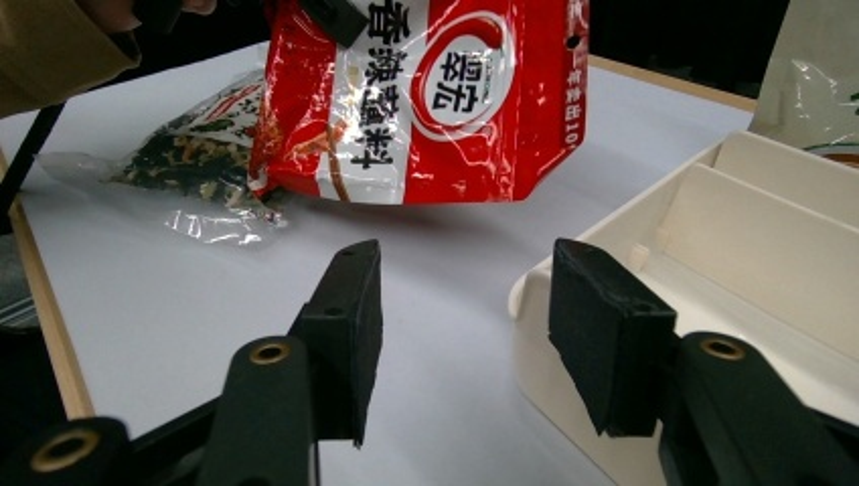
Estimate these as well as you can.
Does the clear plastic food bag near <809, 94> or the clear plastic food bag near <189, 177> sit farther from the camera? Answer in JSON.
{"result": "clear plastic food bag near <189, 177>"}
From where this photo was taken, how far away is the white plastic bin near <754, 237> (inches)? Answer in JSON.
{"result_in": 8.4}
